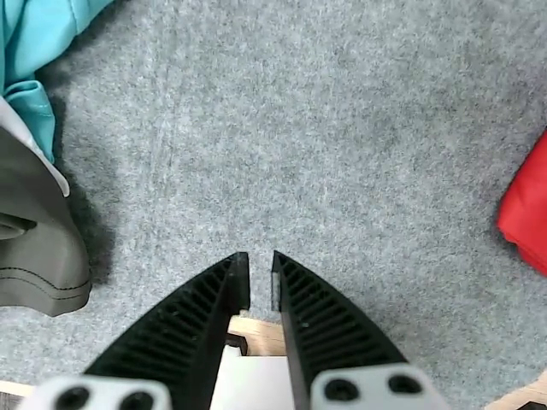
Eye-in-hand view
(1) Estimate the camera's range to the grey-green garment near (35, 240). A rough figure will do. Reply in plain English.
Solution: Seen from the camera, the grey-green garment near (35, 240) lies at a depth of 22 centimetres.
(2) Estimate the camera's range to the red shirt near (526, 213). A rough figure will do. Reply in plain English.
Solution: Seen from the camera, the red shirt near (526, 213) lies at a depth of 21 centimetres.
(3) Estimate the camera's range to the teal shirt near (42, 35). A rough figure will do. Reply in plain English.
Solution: Seen from the camera, the teal shirt near (42, 35) lies at a depth of 18 centimetres.
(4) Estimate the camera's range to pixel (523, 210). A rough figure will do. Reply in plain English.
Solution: Seen from the camera, pixel (523, 210) lies at a depth of 21 centimetres.
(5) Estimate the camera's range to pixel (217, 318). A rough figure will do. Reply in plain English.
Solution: Seen from the camera, pixel (217, 318) lies at a depth of 11 centimetres.
